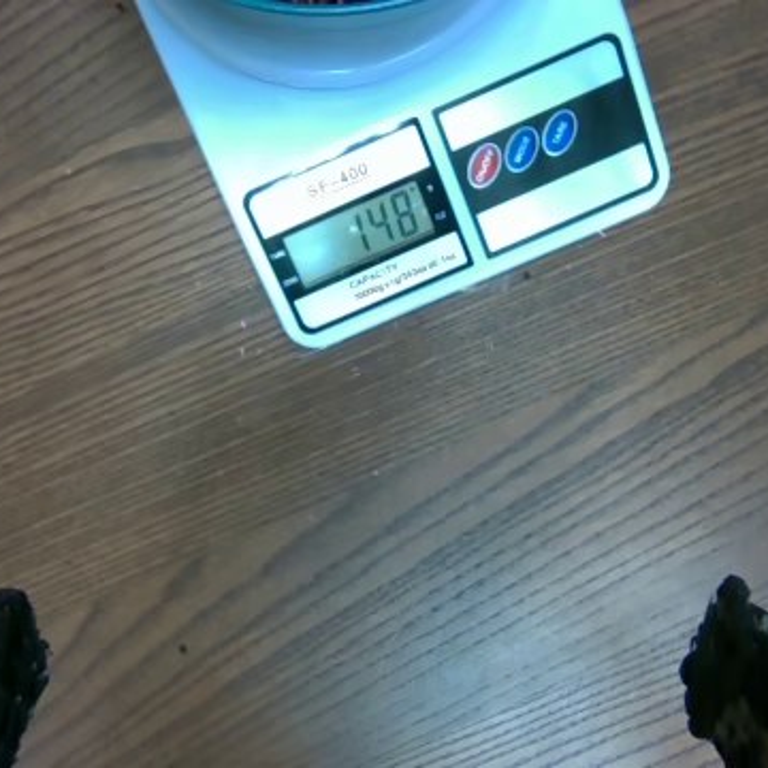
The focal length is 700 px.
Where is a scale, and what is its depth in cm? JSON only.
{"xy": [427, 131], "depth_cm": 24.4}
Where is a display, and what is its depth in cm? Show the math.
Location: (385, 222)
Edges: (293, 262), (425, 207)
Size in pixels = sqrt((425 - 293)^2 + (262 - 207)^2) = 143 px
Real size ≈ 5.2 cm
Depth = focal length * real size / size in pixels = 700 * 5.2 / 143 = 25.5 cm
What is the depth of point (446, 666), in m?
0.302
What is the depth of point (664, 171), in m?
0.252
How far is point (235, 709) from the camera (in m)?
0.305
